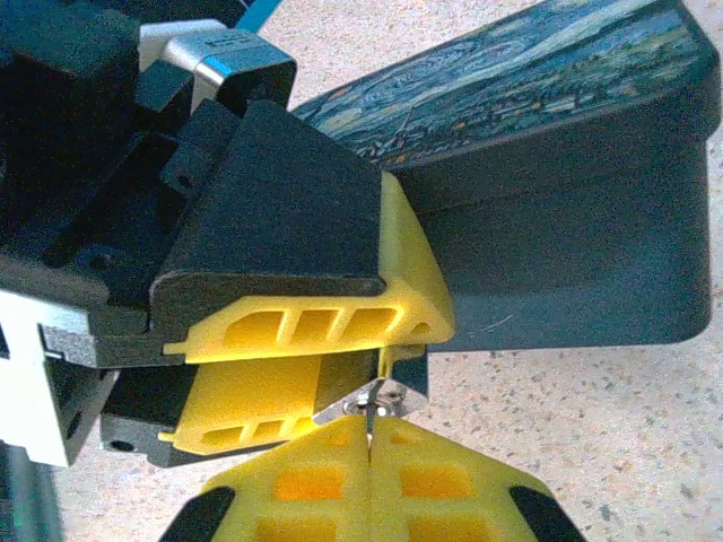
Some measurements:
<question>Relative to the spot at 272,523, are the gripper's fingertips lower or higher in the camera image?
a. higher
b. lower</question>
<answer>a</answer>
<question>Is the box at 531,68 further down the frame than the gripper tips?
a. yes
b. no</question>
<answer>b</answer>
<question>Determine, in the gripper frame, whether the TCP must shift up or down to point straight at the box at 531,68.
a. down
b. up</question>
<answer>b</answer>
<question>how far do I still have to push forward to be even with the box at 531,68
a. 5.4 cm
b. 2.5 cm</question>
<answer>a</answer>
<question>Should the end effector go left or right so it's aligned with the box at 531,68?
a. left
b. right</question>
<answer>b</answer>
